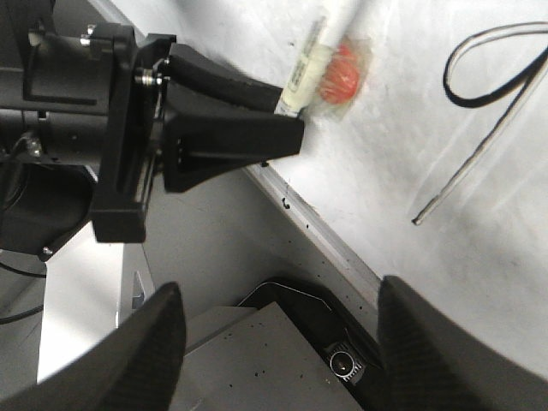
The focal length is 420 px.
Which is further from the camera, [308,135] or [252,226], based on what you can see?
[252,226]

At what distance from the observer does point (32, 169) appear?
0.373 metres

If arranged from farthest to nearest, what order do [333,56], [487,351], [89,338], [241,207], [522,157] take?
[241,207] > [89,338] > [333,56] > [522,157] > [487,351]

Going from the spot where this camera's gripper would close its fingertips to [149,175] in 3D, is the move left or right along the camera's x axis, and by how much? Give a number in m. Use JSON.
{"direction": "left", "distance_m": 0.054}

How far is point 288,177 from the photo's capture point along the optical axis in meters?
0.283

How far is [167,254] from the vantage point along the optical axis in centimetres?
121.0

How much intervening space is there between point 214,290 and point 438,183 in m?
1.034

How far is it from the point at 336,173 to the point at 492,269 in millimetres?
95

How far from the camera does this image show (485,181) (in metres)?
0.185

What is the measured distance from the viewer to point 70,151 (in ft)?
0.642

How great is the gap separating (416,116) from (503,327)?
0.111 m

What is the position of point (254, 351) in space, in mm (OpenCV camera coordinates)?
(-44, 300, 815)

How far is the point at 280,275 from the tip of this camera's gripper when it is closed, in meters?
1.059

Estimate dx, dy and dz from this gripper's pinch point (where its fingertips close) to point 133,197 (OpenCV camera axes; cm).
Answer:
(-5.6, -3.2, 4.3)

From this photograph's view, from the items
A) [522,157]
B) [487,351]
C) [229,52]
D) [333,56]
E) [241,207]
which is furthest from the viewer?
[241,207]

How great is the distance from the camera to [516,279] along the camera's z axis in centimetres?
19.1

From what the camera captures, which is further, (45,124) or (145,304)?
(45,124)

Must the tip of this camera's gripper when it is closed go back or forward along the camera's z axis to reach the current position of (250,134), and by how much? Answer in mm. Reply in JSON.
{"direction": "forward", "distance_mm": 92}

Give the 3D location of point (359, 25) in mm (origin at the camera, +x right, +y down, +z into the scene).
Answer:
(39, -82, 203)

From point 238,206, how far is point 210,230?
139mm

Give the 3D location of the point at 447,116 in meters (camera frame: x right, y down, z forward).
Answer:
(0.075, -0.035, 0.187)

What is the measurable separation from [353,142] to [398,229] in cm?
5.4

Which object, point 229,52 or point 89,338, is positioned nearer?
point 229,52

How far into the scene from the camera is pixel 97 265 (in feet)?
1.492

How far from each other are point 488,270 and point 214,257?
103.3 centimetres

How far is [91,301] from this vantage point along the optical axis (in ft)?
1.514

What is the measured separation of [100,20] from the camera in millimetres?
417
